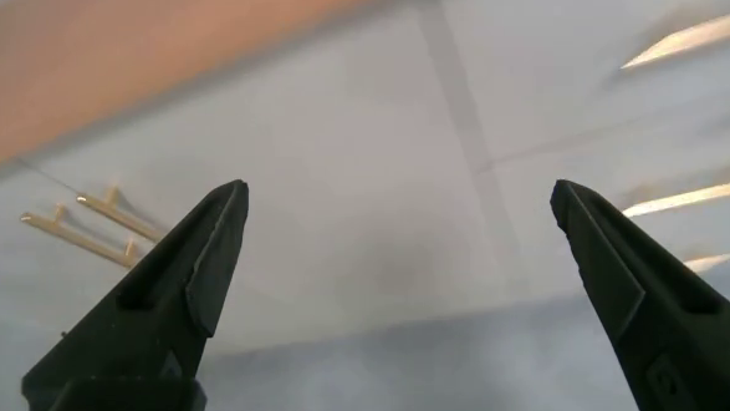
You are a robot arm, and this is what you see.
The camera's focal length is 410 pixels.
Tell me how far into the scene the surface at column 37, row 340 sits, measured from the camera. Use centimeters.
65.3 cm
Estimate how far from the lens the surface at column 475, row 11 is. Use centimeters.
22.9 cm
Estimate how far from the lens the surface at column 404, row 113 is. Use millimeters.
289 mm
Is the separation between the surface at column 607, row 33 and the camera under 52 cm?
yes
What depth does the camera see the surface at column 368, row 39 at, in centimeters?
23.8 cm
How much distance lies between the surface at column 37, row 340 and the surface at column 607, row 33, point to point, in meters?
0.848 m
